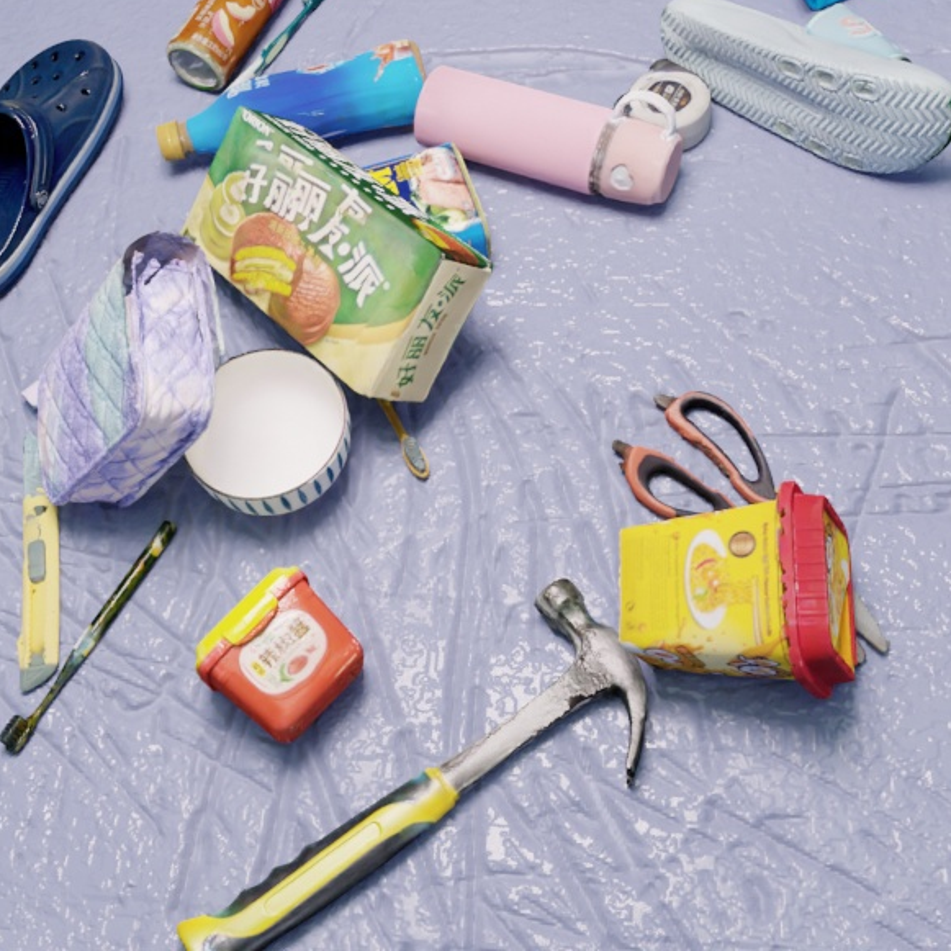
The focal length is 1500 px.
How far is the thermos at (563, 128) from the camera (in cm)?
113.1
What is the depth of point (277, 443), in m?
1.005
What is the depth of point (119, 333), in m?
1.131
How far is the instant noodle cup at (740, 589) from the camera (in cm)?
90.3
